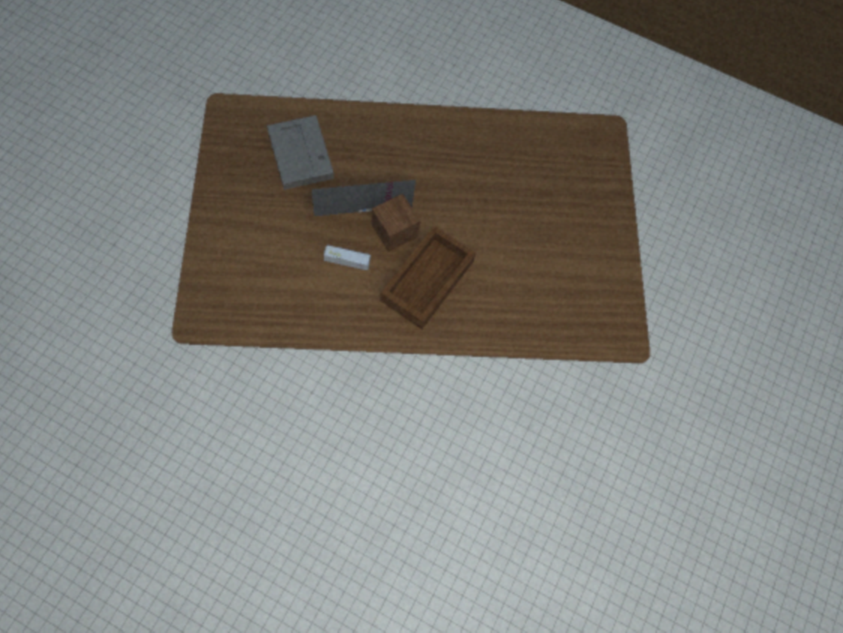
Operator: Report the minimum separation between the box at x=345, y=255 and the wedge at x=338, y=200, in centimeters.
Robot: ~4.6 centimeters.
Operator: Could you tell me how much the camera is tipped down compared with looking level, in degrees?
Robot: ~68 deg.
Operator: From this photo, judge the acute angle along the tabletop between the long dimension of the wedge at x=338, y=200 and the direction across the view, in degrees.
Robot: ~8 deg.
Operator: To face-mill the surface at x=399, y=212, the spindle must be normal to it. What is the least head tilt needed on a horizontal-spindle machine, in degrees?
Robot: ~90 deg.
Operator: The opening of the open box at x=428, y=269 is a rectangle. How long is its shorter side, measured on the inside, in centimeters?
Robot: ~4.4 centimeters.
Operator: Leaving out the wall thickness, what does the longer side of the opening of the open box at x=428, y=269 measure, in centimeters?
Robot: ~8.9 centimeters.
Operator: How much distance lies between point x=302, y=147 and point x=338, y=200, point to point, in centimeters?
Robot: ~9.7 centimeters.
